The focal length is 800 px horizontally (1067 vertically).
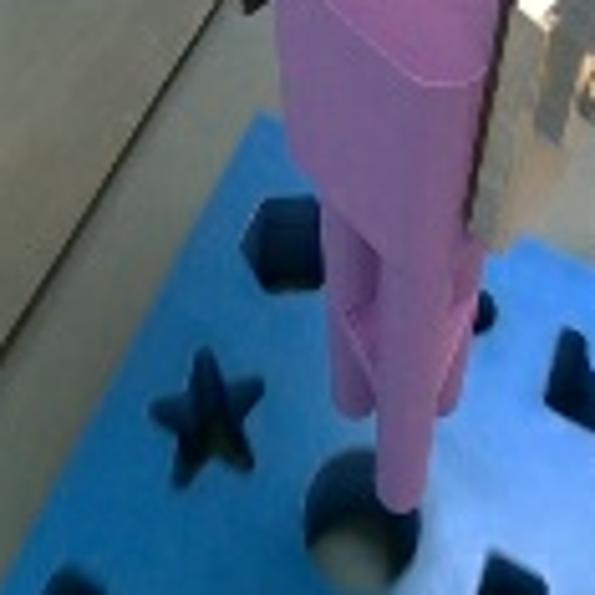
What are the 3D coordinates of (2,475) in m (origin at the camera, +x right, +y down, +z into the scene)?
(-0.129, 0.058, 0.359)

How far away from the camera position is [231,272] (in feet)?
1.114

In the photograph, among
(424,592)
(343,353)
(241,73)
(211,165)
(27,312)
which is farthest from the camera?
(241,73)

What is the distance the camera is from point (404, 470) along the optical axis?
23.3 cm

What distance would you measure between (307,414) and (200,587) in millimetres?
62

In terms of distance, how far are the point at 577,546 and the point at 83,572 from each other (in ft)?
0.577

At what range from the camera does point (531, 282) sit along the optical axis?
332mm

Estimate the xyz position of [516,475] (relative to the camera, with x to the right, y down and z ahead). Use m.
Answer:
(0.082, 0.050, 0.297)

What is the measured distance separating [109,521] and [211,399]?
0.070 metres

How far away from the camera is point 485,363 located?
31.7 cm

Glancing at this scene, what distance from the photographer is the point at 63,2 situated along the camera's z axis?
400mm

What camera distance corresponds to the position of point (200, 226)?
35.0 centimetres

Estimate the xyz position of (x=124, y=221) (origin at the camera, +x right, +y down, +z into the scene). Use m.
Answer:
(-0.089, -0.030, 0.415)

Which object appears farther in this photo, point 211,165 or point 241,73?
point 241,73

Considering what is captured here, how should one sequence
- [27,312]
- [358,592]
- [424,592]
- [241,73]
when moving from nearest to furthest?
[424,592]
[358,592]
[27,312]
[241,73]

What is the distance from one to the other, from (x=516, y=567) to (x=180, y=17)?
29.7 centimetres

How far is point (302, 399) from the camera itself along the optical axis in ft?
1.030

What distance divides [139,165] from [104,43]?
0.169 ft

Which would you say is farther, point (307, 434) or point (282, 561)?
point (307, 434)

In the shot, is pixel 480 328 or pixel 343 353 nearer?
pixel 343 353

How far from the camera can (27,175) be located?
38.8cm

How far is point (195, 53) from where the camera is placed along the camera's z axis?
1.522 feet

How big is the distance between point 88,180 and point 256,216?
10.8 centimetres
